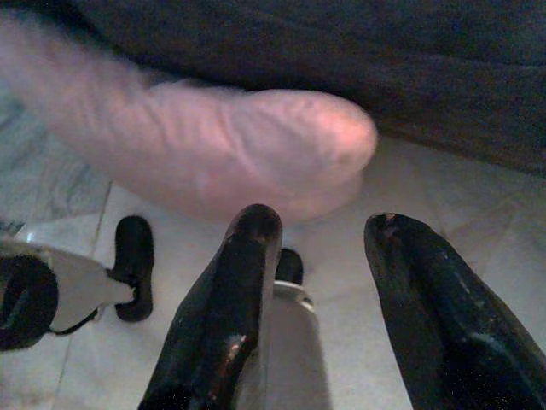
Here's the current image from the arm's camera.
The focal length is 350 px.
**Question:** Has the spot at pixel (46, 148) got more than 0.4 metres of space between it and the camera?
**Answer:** yes

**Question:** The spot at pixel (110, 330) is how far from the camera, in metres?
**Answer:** roughly 0.654 metres

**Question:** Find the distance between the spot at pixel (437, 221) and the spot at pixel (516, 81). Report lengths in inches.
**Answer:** roughly 17.1 inches

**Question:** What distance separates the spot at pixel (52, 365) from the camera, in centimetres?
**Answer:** roughly 66.0 centimetres

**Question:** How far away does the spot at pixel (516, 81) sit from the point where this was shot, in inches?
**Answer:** roughly 9.0 inches

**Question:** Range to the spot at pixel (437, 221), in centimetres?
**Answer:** roughly 62.5 centimetres

